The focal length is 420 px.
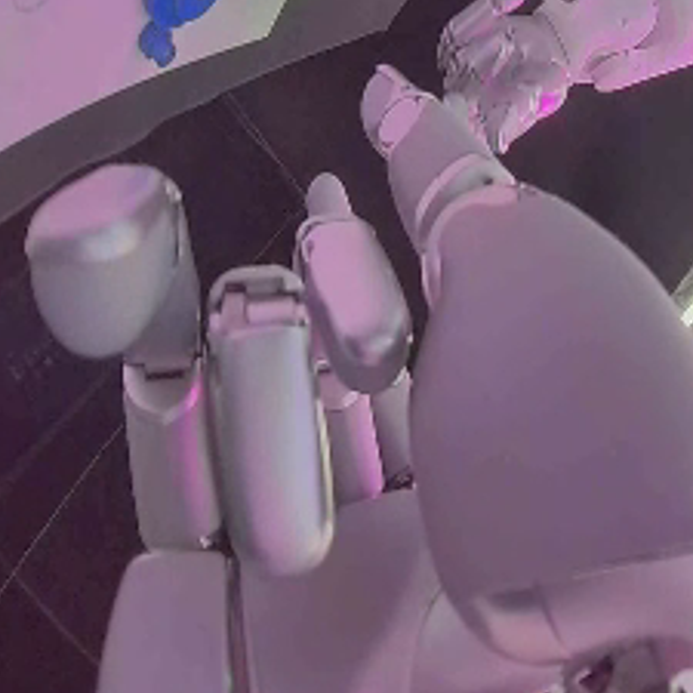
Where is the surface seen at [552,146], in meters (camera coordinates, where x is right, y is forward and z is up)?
(0.528, 0.923, 0.410)

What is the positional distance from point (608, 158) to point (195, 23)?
1.07m

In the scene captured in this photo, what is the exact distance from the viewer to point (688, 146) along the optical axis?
0.85 m

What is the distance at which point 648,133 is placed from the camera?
86.4 centimetres

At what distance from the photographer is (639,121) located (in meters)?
0.85

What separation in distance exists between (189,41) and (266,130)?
702 mm

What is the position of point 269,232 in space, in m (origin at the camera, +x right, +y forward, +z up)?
(-0.177, 0.924, 0.199)

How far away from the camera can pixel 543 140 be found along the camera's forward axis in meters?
0.91

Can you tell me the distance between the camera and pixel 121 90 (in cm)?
25.5

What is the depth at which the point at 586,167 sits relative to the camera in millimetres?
934

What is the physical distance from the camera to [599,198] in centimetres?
96.6

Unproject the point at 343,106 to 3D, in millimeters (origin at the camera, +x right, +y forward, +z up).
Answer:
(-21, 893, 437)

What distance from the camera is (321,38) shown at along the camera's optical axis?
498 millimetres

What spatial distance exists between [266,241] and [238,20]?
2.015ft

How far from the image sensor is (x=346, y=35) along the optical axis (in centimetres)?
55.9
